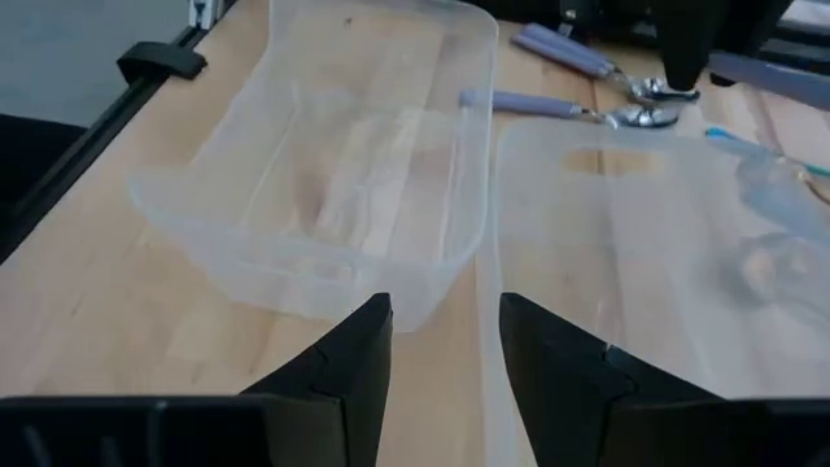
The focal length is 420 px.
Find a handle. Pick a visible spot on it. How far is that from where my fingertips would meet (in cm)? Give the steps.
Where the fingertips would meet: pixel (454, 308), depth ≈ 10.9 cm
Handle: pixel (563, 56), depth ≈ 38.8 cm
Ahead = object depth − fingertip depth = 38.8 − 10.9 = 27.9 cm
Right of the fingertips ≈ 12.9 cm
Down from the fingertips ≈ -18.6 cm
Distance = √(ahead² + right² + down²) = √(27.9² + 12.9² + (-18.6)²) = 35.9 cm
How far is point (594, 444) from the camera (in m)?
0.064
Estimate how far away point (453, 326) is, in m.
0.230
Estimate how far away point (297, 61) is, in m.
0.355
